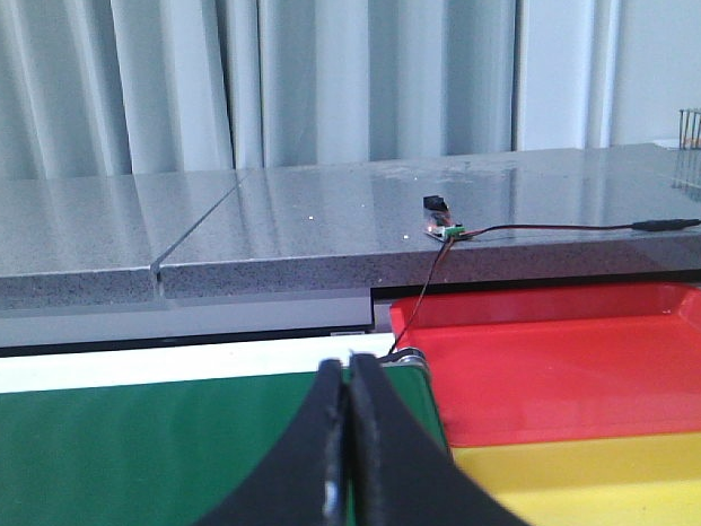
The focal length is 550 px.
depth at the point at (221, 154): 46 inches
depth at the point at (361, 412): 4 inches
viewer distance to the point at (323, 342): 24 inches
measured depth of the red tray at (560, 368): 21 inches
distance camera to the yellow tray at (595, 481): 15 inches
